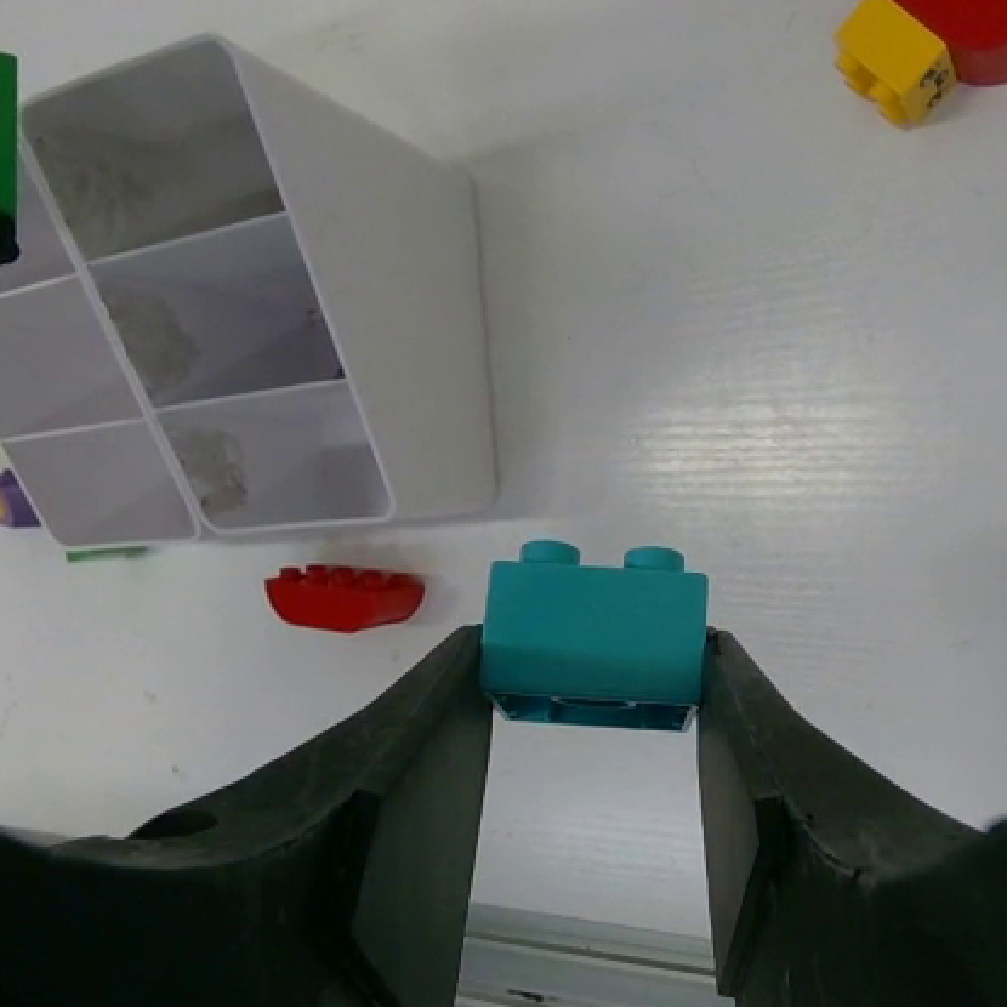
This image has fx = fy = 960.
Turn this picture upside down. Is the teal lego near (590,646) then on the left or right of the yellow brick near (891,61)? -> Right.
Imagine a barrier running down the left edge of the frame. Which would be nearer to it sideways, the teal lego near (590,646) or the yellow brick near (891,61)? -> The teal lego.
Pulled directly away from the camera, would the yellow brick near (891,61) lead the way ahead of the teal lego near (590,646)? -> Yes.
